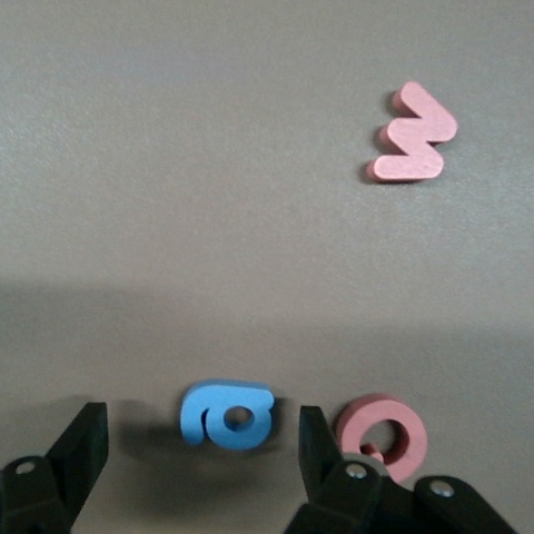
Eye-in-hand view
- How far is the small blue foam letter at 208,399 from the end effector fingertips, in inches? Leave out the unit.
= 0.8
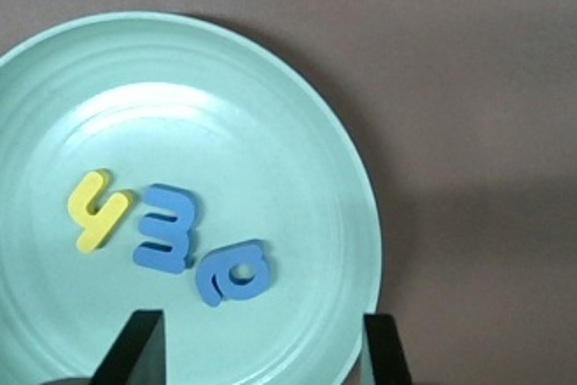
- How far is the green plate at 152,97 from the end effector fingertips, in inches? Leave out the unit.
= 6.4
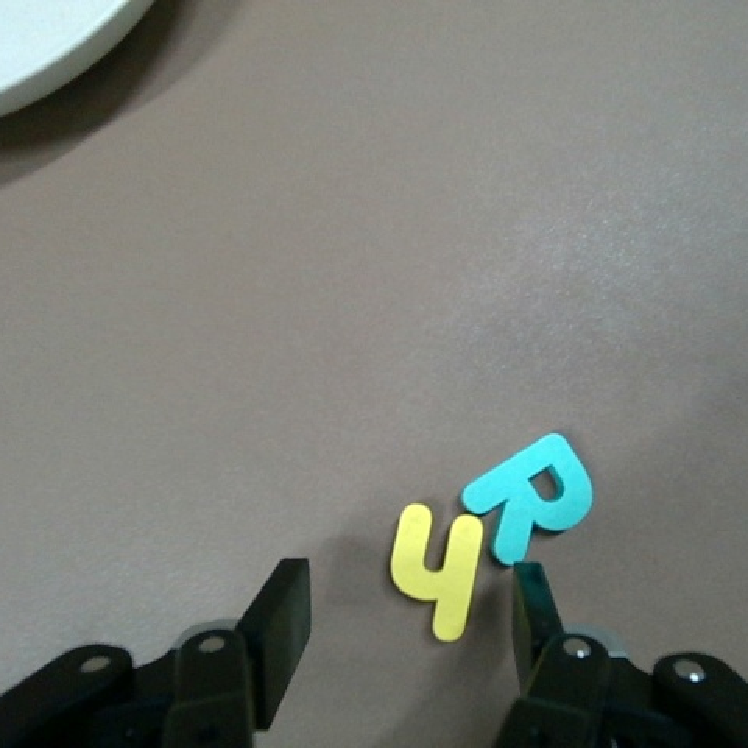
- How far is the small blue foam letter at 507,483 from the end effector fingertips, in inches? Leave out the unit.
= 1.7
